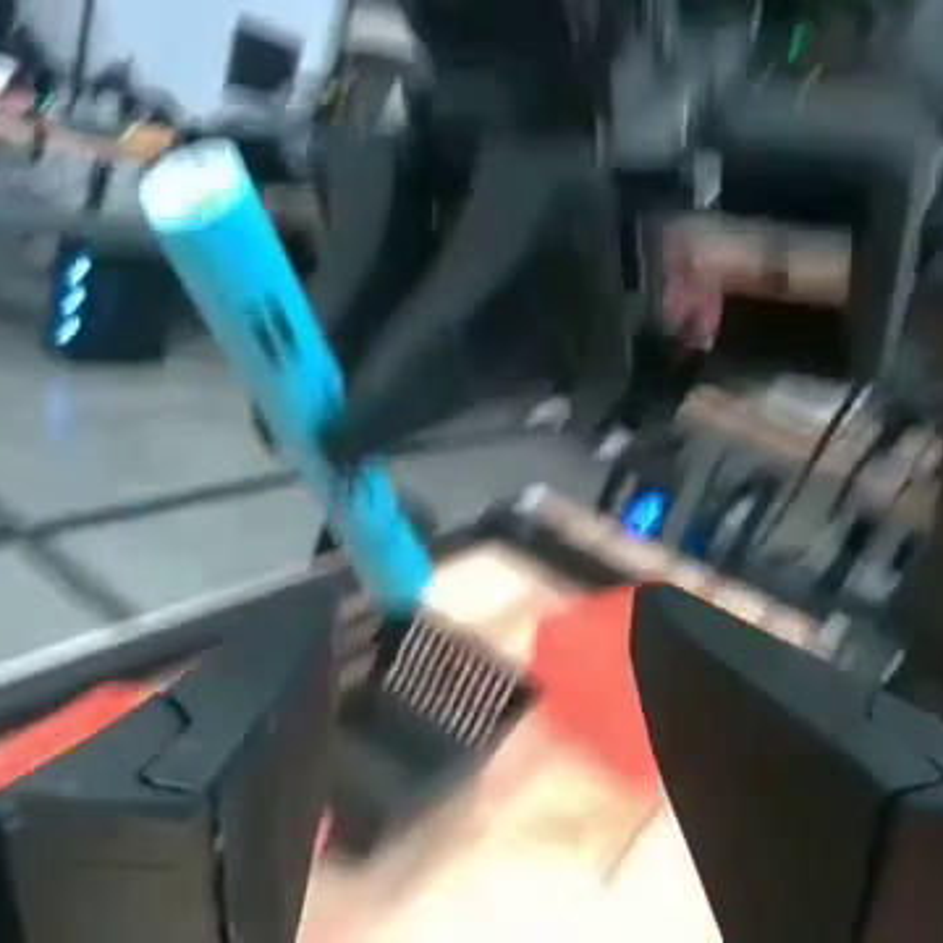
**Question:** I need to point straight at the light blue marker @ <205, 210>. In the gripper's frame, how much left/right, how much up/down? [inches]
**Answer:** Left 1.7 inches; up 1.9 inches

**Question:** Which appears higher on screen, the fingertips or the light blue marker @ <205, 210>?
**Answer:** The light blue marker @ <205, 210>

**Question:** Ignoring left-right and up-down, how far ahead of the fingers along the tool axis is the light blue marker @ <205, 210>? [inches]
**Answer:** Approximately 1.8 inches

